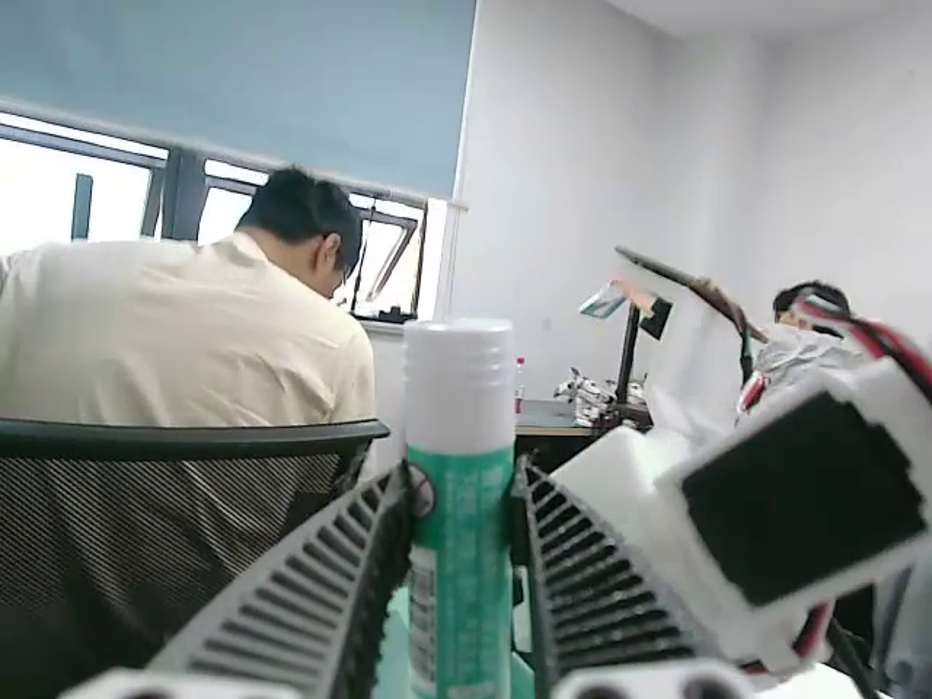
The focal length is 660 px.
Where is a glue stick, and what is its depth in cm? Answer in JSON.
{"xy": [457, 360], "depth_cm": 11.6}
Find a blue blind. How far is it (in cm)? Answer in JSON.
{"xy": [347, 88], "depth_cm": 271.7}
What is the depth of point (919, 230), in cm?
261.8
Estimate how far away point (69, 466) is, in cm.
54.5
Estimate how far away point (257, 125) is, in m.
2.586
